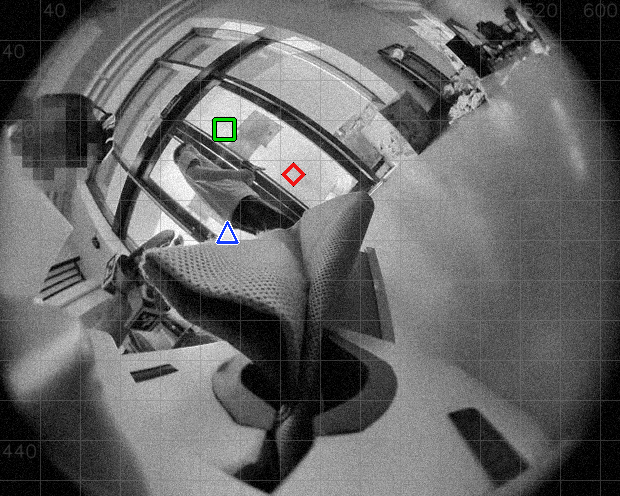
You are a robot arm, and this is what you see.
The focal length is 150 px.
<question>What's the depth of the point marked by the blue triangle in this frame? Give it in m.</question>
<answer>Somewhere near 1.44 m.</answer>
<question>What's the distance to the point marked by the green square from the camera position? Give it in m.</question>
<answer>Depth: 1.18 m.</answer>
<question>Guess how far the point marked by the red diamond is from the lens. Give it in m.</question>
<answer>Depth: 1.38 m.</answer>
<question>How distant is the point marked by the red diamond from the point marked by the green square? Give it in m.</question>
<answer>It's about 0.95 m.</answer>
